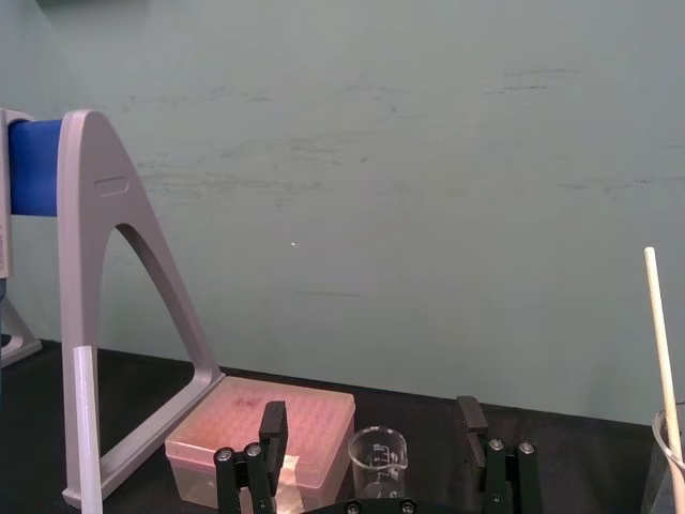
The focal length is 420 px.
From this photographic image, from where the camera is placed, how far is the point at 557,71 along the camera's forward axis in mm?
518

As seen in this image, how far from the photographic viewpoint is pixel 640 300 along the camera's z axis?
575 mm

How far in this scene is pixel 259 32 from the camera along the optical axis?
60.8 cm

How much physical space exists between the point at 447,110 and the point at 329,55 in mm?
185

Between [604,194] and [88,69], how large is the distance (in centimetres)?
82.8

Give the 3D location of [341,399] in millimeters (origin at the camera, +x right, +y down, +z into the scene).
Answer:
(-4, 105, 324)

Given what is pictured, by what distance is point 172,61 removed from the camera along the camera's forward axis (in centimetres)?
66.1

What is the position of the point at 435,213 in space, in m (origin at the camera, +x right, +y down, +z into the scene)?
(0.130, -0.074, 0.620)

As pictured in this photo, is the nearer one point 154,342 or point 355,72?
point 355,72

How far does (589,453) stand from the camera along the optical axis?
0.326m

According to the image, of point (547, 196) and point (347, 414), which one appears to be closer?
point (347, 414)

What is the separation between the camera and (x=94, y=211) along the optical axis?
29.1cm

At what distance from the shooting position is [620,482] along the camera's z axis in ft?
0.985

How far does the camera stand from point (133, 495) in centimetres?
31.5

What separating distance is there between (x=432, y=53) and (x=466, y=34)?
1.78 inches

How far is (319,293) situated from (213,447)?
44.7 centimetres
